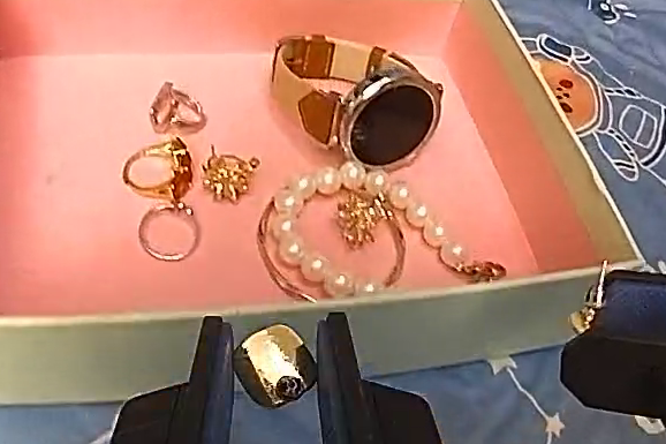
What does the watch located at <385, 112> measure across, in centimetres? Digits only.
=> 6.8
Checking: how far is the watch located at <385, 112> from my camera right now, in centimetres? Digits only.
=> 24.3
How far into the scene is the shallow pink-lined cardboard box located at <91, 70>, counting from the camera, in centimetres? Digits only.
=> 27.1
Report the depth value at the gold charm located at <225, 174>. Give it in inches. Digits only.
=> 9.5
